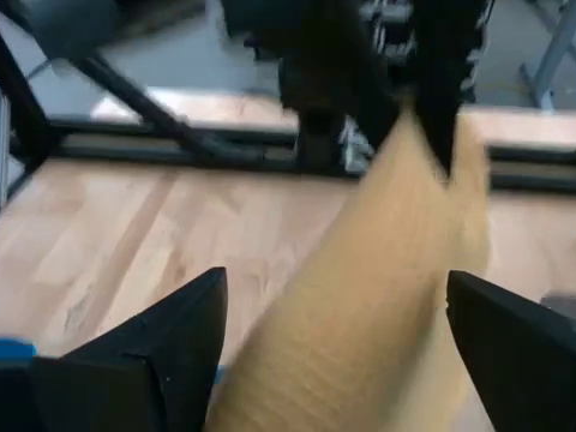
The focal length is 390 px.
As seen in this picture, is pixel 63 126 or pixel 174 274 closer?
pixel 174 274

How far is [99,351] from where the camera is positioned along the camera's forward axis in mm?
62

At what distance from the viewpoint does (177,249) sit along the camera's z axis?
1.333 ft

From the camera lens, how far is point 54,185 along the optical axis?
0.481 meters

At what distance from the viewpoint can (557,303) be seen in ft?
0.828

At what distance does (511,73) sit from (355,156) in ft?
7.633

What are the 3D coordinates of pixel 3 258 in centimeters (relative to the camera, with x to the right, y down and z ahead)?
(-29.3, 4.4, 40.6)

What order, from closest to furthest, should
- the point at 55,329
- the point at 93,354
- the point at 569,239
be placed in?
the point at 93,354 < the point at 55,329 < the point at 569,239

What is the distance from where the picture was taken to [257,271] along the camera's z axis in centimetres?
38.3

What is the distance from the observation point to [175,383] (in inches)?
2.87

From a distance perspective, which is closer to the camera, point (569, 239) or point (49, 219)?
point (569, 239)

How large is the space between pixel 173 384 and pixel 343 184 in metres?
0.408

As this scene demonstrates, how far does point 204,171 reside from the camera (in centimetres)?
49.1

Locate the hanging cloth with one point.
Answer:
(379, 276)

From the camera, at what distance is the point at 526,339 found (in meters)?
0.072

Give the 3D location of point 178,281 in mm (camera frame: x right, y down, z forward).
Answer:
(-106, 63, 378)

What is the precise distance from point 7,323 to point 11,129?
247mm
